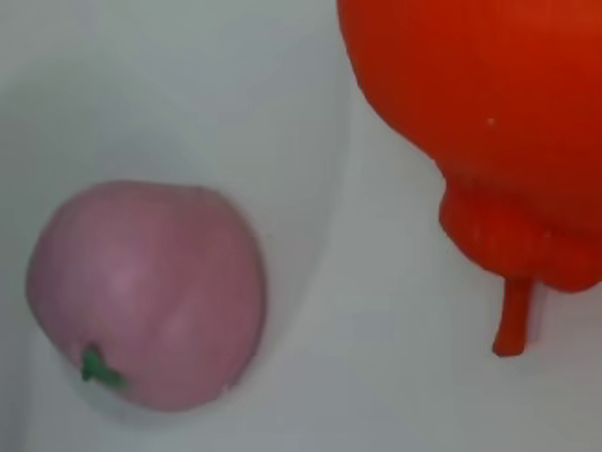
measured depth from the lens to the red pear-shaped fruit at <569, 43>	17cm.
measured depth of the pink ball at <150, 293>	27cm.
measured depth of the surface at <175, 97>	33cm.
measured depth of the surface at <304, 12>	30cm.
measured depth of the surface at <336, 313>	27cm.
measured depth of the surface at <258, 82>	31cm.
